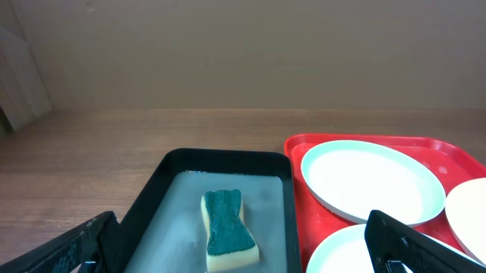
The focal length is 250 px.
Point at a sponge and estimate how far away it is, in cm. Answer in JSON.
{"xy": [231, 249], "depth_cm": 24.4}
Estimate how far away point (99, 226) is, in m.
0.083
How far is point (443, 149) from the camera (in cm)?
42.9
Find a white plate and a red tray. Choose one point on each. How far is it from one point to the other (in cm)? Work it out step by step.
White plate: pixel (363, 178), depth: about 37.4 cm
Red tray: pixel (452, 165), depth: about 39.9 cm
Difference in the image plane: about 16.1 cm
Depth difference = 39.9 - 37.4 = 2.5 cm
Distance = sqrt(difference in the image plane^2 + depth difference^2) = sqrt(16.1^2 + 2.5^2) = 16.3 cm
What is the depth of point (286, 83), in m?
0.593
